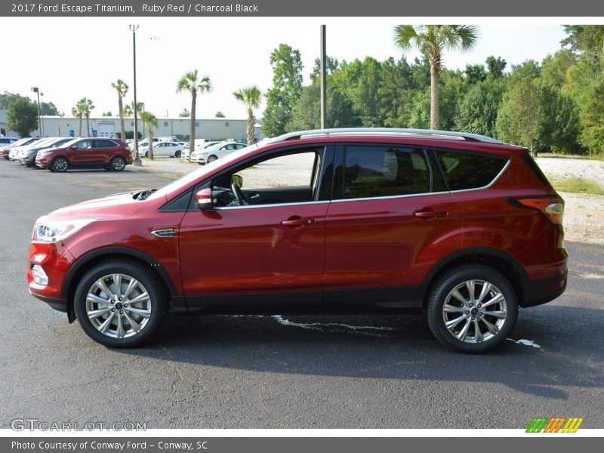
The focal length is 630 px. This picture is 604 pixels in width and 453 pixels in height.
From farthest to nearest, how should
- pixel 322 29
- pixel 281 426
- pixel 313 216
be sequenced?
1. pixel 322 29
2. pixel 313 216
3. pixel 281 426

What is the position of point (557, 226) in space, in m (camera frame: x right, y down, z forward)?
(2.17, 0.00, 5.31)

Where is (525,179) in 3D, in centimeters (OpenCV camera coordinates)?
(189, -40, 530)

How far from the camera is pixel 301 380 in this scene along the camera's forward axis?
469cm

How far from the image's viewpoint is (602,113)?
45.6 meters

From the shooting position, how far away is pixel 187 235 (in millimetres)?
5125

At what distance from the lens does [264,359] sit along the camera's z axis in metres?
5.13

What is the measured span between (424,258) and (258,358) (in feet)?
5.23

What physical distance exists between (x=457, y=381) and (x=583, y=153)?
52.5 metres

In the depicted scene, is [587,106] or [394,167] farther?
[587,106]

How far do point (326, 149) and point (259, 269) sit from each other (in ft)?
3.84

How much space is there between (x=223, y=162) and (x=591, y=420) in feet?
11.1

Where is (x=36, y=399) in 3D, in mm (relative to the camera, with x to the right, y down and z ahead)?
(-1821, 1184, 4297)

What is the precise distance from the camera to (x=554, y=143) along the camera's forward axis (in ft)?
169

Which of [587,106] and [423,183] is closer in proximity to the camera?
[423,183]

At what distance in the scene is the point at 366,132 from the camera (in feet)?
18.0

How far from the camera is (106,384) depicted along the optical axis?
4.57 m

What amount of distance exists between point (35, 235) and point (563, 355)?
4659mm

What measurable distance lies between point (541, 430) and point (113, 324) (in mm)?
3407

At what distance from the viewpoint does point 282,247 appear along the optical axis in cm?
512

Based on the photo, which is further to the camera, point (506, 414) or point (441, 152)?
point (441, 152)

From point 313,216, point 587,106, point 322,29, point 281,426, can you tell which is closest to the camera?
point 281,426

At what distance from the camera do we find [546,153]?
54.2 meters
